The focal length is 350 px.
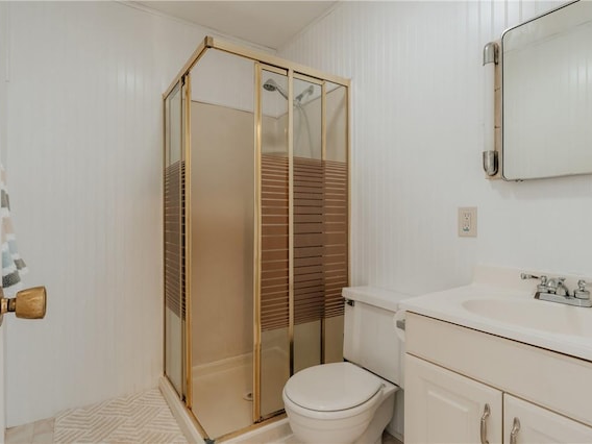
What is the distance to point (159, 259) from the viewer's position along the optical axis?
2.44 m

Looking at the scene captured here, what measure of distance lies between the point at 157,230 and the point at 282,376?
1271 mm

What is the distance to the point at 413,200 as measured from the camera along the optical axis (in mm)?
1802

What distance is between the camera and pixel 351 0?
2.17m

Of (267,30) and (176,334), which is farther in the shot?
(267,30)

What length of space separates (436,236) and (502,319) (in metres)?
0.49

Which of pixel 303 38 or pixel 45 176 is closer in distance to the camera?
pixel 45 176

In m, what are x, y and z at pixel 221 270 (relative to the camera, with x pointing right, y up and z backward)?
(-0.53, -0.34, -2.51)

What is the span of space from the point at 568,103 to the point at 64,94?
2538 mm

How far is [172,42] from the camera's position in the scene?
97.6 inches

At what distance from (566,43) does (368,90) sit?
0.98 meters

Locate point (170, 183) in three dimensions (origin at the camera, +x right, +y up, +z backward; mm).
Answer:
(-809, 245, -2292)

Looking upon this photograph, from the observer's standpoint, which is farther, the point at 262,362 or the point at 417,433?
the point at 262,362

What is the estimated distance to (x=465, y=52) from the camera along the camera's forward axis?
157 cm

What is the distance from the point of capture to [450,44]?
1.63 m

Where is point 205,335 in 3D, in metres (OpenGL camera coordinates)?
(-0.62, -0.78, -2.45)

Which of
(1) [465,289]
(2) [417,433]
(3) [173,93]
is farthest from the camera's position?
(3) [173,93]

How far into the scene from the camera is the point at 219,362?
248cm

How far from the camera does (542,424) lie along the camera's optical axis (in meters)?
0.88

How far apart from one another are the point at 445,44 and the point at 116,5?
2.03 meters

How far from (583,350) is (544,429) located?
24 cm

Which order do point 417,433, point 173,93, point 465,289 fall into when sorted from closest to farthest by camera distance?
point 417,433, point 465,289, point 173,93

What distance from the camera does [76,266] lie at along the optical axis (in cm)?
217
